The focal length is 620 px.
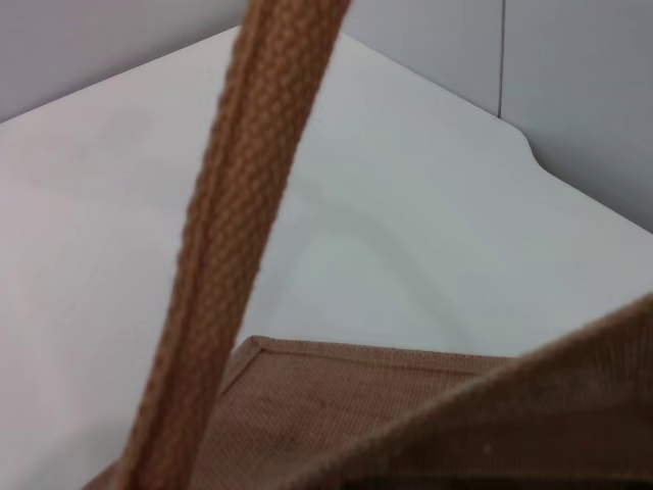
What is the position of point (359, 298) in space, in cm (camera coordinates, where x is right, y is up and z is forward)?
(1.7, -3.3, 39.5)

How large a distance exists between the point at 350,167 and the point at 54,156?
29.0 cm

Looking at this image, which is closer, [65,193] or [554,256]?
[554,256]

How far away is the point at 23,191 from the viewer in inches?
21.68

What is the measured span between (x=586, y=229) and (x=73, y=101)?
0.530m

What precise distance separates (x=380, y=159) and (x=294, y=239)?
0.351ft

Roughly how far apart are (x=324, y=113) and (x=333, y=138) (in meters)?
0.043

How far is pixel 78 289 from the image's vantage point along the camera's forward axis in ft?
1.460

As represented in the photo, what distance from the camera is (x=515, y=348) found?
34.9 cm

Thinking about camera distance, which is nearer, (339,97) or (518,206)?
(518,206)

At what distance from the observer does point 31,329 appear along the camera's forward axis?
1.389ft

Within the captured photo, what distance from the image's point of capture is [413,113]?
1.779 ft

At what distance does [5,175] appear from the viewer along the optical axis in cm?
57.6

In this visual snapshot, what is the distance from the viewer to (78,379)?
38.5 cm

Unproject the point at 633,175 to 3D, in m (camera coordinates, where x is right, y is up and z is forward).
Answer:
(0.202, 0.048, 0.420)

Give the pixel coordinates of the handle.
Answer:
(236, 245)

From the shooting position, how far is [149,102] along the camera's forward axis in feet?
2.090

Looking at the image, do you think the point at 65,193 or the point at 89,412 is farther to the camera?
the point at 65,193
